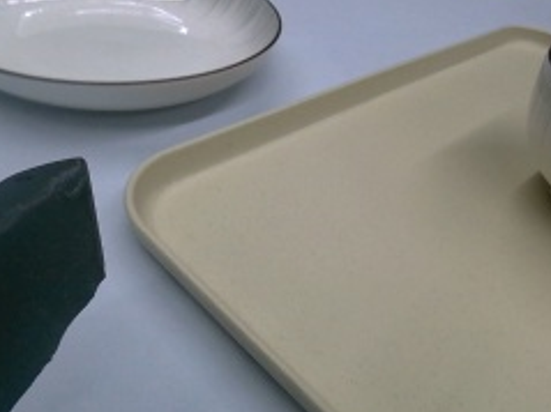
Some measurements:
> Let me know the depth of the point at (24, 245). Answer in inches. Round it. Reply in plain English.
The point at (24, 245) is at a depth of 3 in.
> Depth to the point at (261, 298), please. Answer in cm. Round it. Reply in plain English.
The camera sees the point at (261, 298) at a depth of 17 cm.
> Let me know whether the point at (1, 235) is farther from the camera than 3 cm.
Yes.
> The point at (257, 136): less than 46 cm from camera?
Yes.
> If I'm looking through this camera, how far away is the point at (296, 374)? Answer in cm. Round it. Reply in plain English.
The point at (296, 374) has a depth from the camera of 14 cm.
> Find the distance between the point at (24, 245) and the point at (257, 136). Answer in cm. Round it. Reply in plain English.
The real-world distance between the point at (24, 245) and the point at (257, 136) is approximately 17 cm.
